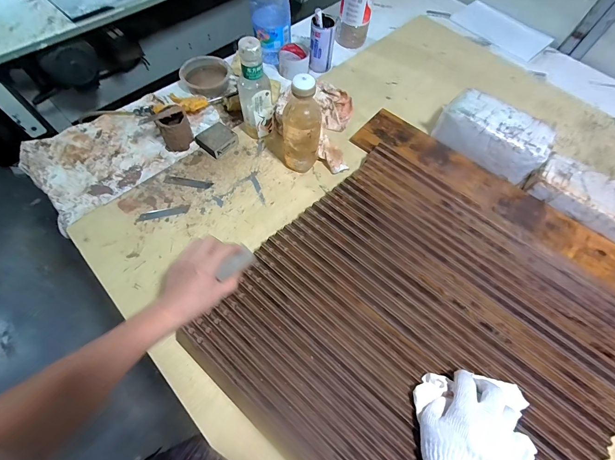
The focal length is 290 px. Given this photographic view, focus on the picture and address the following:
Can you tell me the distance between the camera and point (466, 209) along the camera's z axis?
57.4cm

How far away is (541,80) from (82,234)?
1238 mm

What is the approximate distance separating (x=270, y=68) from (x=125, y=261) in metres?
0.640

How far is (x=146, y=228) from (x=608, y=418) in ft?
2.656

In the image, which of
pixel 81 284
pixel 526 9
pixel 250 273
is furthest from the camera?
pixel 81 284

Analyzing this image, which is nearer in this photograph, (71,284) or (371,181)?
(371,181)

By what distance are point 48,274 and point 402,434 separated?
1693 mm

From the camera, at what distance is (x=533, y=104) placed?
790mm

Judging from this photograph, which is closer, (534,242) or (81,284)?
(534,242)

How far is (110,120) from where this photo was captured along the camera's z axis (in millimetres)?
685

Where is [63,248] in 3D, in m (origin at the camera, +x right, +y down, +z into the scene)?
(-1.185, 0.092, 1.377)

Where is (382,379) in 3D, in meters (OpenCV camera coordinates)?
(0.111, 0.222, 0.426)

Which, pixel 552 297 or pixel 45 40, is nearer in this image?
pixel 552 297

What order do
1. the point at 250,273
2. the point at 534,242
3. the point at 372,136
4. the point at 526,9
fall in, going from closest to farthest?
the point at 250,273 < the point at 534,242 < the point at 372,136 < the point at 526,9

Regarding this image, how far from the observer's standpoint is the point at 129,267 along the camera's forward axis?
52.1cm

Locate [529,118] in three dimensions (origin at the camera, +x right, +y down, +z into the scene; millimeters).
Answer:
(468, -236, 616)

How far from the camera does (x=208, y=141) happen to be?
0.631 m

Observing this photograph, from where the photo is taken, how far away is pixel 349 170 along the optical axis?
0.642 meters

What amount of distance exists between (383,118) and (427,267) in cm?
40.2

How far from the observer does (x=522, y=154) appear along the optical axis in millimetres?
585

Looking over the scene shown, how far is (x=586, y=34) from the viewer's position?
0.857 metres

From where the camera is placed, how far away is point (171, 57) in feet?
4.569

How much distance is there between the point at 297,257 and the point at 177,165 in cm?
34.8
